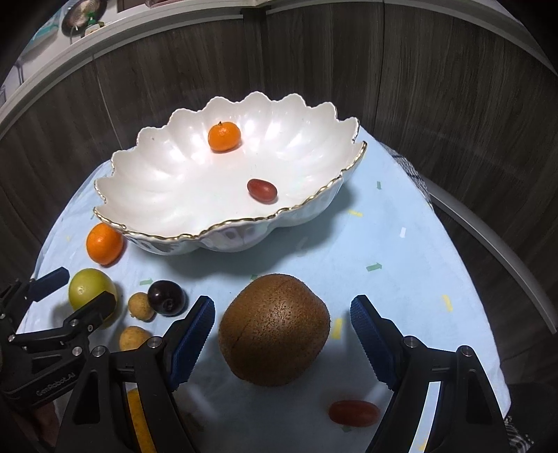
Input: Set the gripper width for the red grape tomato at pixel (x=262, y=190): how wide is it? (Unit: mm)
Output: Best guess: 20 mm.
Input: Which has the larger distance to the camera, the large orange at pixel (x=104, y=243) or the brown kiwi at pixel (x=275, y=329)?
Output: The large orange is farther.
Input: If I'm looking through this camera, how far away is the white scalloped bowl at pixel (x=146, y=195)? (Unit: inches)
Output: Close to 8.3 in.
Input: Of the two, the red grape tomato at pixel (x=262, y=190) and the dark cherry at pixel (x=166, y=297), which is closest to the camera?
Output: The dark cherry.
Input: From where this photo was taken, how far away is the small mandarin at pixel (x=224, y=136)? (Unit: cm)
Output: The depth is 25.5 cm.
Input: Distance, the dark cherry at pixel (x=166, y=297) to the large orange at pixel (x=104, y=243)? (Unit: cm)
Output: Looks like 10.3 cm.
